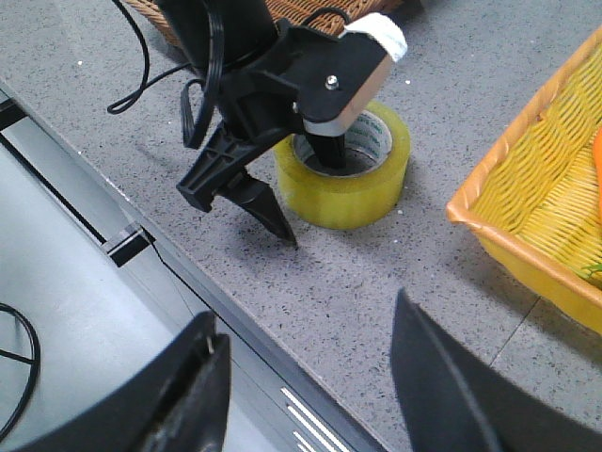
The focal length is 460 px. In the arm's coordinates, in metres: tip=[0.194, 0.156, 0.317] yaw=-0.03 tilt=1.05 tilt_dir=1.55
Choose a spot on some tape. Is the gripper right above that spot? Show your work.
Tape: at (350, 201)
Going straight down, the gripper lands: below the picture
Offset right in the picture ≈ 0.031 m
Offset up in the picture ≈ 0.181 m
Picture right, in the arm's axes = (cos(yaw), sin(yaw)) = (cos(-0.03), sin(-0.03)) = (1.000, -0.030)
Picture up, in the arm's axes = (-sin(yaw), cos(yaw)) = (0.030, 1.000)
Move = offset right · picture right + offset up · picture up = 0.031 · (1.000, -0.030) + 0.181 · (0.030, 1.000) = (0.036, 0.180) m
New position = tip + move = (0.194, 0.156) + (0.036, 0.180) = (0.230, 0.336) m
Distance to move = √(0.036² + 0.180²) = 0.184 m
Lined up (within 0.02 m)? 0.184 ≥ 0.02, so no
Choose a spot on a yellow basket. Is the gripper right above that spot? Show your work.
Yellow basket: at (528, 201)
Going straight down, the gripper lands: below the picture
Offset right in the picture ≈ 0.166 m
Offset up in the picture ≈ 0.182 m
Picture right, in the arm's axes = (cos(yaw), sin(yaw)) = (cos(-0.03), sin(-0.03)) = (1.000, -0.030)
Picture up, in the arm's axes = (-sin(yaw), cos(yaw)) = (0.030, 1.000)
Move = offset right · picture right + offset up · picture up = 0.166 · (1.000, -0.030) + 0.182 · (0.030, 1.000) = (0.171, 0.177) m
New position = tip + move = (0.194, 0.156) + (0.171, 0.177) = (0.365, 0.333) m
Distance to move = √(0.171² + 0.177²) = 0.246 m
Lined up (within 0.02 m)? 0.246 ≥ 0.02, so no
